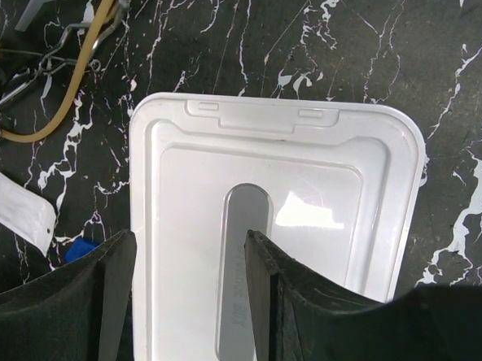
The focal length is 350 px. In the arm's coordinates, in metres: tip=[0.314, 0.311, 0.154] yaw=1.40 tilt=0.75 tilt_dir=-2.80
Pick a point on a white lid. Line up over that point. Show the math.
White lid: at (298, 170)
Going straight down, the gripper lands at: (263, 184)
Error right in the image ≈ 0.024 m
Error up in the image ≈ 0.012 m
Image right, in the arm's axes = (cos(yaw), sin(yaw)) = (cos(1.40), sin(1.40)) = (0.170, 0.985)
Image up, in the arm's axes = (-sin(yaw), cos(yaw)) = (-0.985, 0.170)
Move = error right · image right + error up · image up = 0.024 · (0.170, 0.985) + 0.012 · (-0.985, 0.170) = (-0.008, 0.026) m
Goal = tip + move = (0.314, 0.311) + (-0.008, 0.026) = (0.306, 0.337) m
Length of the move = √((-0.008)² + 0.026²) = 0.027 m
Lined up before the move (within 0.02 m)? 0.027 ≥ 0.02, so no
